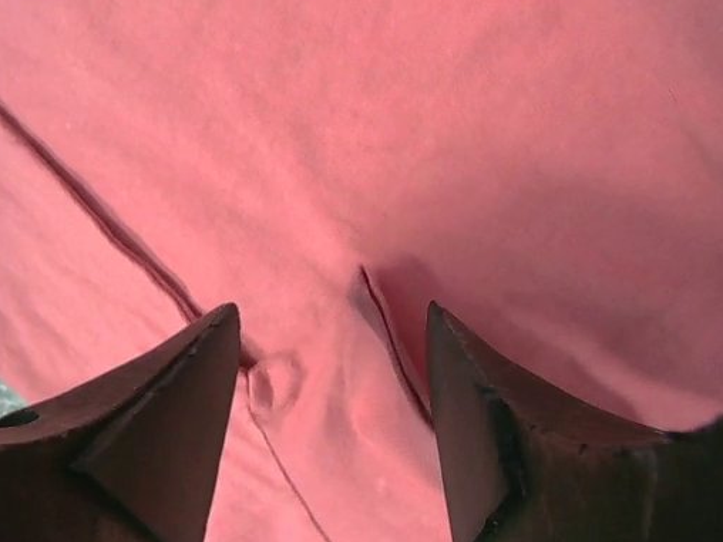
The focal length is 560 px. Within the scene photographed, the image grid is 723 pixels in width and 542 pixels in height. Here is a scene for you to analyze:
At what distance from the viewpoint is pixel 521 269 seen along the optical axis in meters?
0.162

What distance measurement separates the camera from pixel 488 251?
6.45 inches

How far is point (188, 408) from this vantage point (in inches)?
4.09

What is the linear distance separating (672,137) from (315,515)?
200mm

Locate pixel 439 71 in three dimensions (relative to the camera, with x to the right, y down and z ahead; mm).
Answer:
(21, -54, 149)

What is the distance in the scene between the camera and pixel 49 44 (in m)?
0.204

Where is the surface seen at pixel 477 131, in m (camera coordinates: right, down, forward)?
(0.032, -0.038, 0.152)

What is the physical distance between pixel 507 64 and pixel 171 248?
0.469 ft

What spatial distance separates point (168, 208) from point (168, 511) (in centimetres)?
13.9

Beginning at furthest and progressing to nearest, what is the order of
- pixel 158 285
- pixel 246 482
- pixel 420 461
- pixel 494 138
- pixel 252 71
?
pixel 246 482 > pixel 158 285 > pixel 420 461 > pixel 252 71 > pixel 494 138

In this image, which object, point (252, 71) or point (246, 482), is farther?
point (246, 482)

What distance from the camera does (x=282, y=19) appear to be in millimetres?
162

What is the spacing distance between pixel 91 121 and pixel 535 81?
0.539 feet

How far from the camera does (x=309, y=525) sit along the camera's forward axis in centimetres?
24.9

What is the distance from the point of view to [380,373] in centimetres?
19.9

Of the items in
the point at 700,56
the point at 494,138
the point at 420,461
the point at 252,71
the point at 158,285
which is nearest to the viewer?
the point at 700,56

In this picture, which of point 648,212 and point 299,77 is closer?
point 648,212

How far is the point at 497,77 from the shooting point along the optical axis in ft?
0.472

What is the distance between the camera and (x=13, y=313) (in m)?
0.285

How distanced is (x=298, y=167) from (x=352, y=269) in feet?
0.125

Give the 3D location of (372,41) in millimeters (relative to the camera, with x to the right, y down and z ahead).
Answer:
(3, -64, 154)

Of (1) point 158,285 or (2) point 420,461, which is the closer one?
(2) point 420,461

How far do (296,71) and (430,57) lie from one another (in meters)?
0.042
